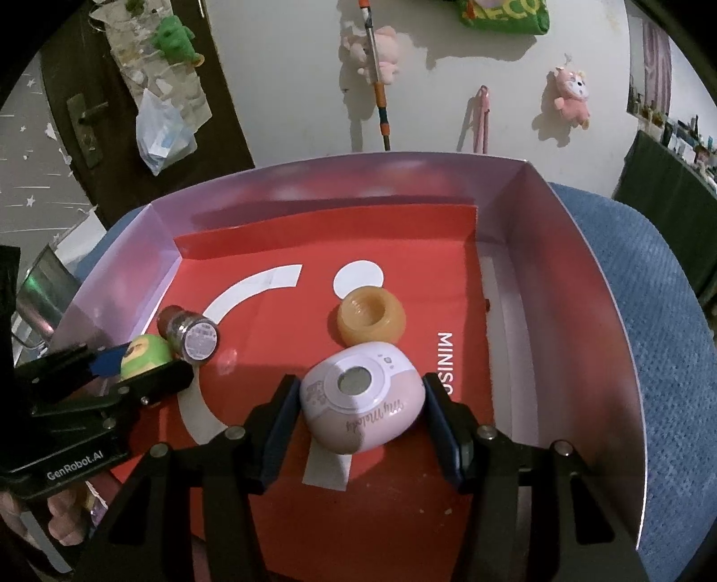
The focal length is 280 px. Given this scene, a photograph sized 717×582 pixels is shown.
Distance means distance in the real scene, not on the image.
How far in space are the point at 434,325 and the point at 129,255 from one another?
25.8 cm

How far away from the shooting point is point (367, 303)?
0.14 metres

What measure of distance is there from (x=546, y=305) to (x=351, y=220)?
13.3 cm

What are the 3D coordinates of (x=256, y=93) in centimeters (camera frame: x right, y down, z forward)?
(-45.5, -95.8, 86.8)

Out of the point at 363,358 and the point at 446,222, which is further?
the point at 446,222

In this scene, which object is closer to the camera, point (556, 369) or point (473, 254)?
point (556, 369)

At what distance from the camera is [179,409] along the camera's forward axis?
0.14 metres

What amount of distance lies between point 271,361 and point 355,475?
79 mm

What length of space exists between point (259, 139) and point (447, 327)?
1352 mm

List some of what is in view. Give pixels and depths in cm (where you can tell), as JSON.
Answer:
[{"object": "amber ring-shaped jar", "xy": [372, 319]}, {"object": "rounded pink case", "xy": [363, 403], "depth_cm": 9.8}]

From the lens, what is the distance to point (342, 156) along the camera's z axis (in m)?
0.15

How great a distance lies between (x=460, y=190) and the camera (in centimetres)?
15.2

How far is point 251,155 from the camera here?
3.751 ft

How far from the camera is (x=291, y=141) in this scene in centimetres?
107.0

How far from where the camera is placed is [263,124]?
1003 mm

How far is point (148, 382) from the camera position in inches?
4.28

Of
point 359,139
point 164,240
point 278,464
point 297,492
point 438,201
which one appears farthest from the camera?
point 359,139

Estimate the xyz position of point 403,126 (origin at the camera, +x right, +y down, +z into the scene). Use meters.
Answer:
(0.180, -0.739, 0.917)
